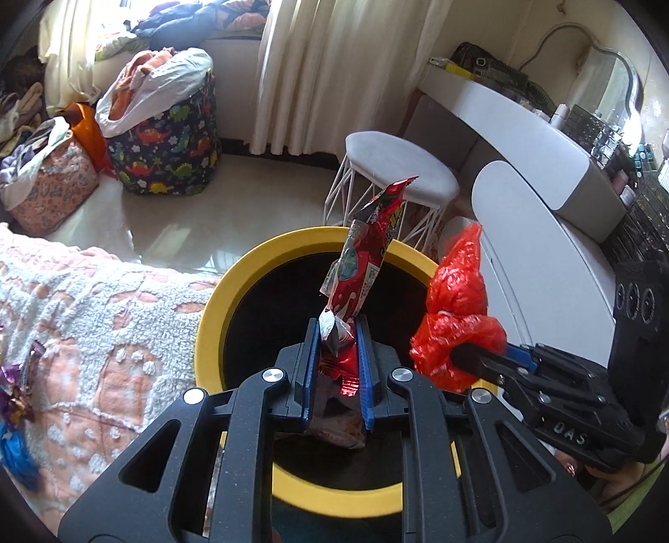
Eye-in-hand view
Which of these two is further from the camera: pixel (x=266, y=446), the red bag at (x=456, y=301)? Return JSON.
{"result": "red bag at (x=456, y=301)"}
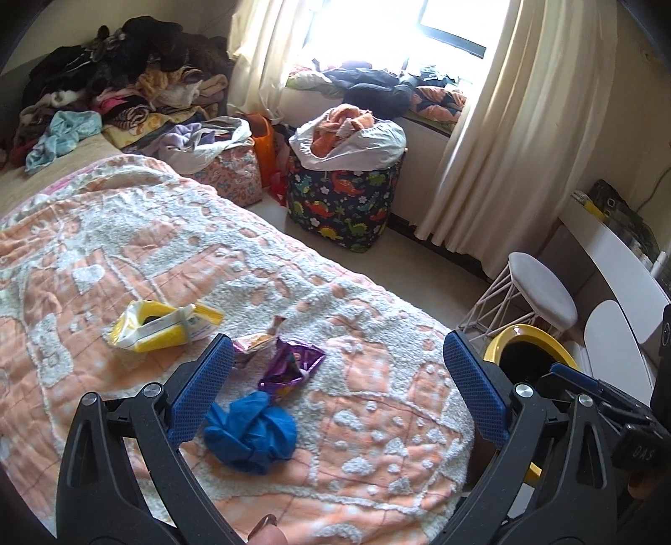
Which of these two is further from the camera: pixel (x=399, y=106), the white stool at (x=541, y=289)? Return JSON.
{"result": "pixel (x=399, y=106)"}
